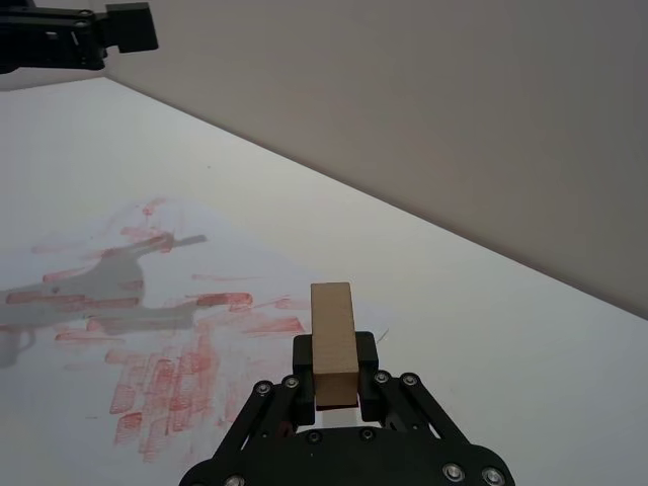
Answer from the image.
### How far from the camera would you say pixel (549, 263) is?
Pixel (549, 263) appears at a camera distance of 35.7 cm.

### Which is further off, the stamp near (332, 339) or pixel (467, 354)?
Of the stamp near (332, 339) and pixel (467, 354), the one sitting further away is pixel (467, 354).

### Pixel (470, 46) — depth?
Pixel (470, 46) sits 32.5 cm from the camera.

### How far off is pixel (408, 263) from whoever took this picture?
In camera coordinates, pixel (408, 263) has a depth of 34.6 cm.

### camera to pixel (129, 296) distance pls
From where the picture was taken, pixel (129, 296) is about 29.5 cm away.

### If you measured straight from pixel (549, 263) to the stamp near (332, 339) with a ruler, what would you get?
Taking depth into account, pixel (549, 263) and the stamp near (332, 339) are 28.5 cm apart.

